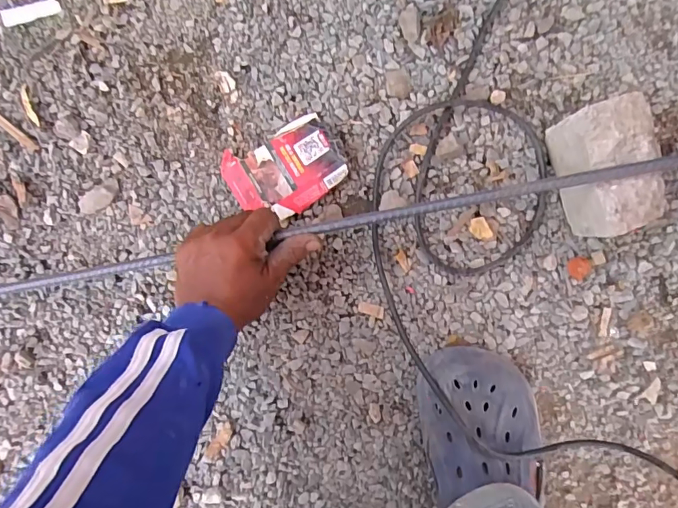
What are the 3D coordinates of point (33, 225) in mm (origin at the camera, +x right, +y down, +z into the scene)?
(-317, -30, 499)

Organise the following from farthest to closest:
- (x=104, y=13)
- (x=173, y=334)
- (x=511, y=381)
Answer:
(x=104, y=13)
(x=511, y=381)
(x=173, y=334)

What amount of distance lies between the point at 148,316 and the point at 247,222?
0.171 m

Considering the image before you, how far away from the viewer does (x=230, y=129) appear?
1.590 ft

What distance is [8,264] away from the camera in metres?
0.499

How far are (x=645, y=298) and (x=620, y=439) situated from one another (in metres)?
0.142

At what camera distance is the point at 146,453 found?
0.882 feet

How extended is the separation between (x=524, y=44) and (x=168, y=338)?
0.414 m

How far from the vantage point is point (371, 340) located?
48.4cm

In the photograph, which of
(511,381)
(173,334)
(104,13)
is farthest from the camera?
(104,13)

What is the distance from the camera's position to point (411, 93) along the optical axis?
47.0 cm

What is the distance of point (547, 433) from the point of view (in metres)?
0.481

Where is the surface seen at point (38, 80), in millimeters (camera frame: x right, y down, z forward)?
(-306, -176, 489)

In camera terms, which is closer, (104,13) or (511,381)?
(511,381)

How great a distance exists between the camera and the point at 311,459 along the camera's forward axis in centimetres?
49.2

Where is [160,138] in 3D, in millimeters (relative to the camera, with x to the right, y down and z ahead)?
(-182, -117, 489)

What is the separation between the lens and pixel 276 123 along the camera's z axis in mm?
480

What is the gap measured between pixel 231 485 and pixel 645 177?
18.70 inches

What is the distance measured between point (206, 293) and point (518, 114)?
339 mm

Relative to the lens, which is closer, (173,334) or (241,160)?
(173,334)

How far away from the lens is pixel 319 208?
0.474 meters

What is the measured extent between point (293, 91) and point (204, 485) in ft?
1.335
